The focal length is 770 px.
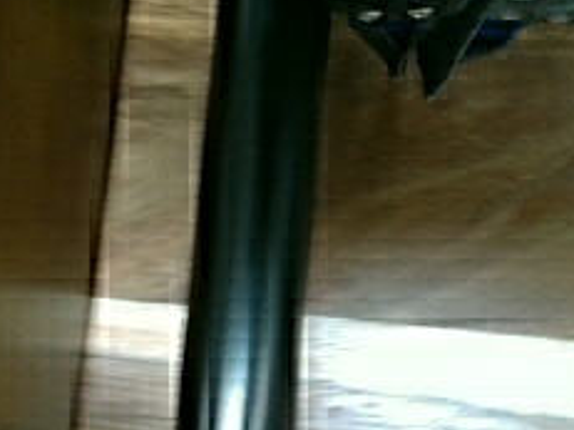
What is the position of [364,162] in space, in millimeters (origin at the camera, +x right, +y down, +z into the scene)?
(21, -14, 205)

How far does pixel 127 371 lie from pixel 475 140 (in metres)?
0.11

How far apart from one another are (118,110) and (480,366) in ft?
0.39

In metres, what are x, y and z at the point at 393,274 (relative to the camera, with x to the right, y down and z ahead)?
(0.028, 0.016, 0.200)

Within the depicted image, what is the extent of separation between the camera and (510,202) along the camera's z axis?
199 millimetres

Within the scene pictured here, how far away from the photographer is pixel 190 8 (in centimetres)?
21.1

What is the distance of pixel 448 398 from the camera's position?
0.20 meters

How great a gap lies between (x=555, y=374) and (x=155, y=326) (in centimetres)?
10.2

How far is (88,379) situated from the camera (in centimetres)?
20.1

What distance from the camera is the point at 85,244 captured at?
199mm

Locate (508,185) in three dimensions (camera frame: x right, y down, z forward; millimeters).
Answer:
(57, -8, 200)

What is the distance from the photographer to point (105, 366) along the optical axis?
201 mm

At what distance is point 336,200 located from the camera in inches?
8.06

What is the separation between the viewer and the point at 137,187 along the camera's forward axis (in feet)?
0.67

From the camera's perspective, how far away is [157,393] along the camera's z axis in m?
0.20

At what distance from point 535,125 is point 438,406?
76 mm

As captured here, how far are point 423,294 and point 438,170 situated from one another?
0.03 m

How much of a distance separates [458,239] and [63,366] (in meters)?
0.10
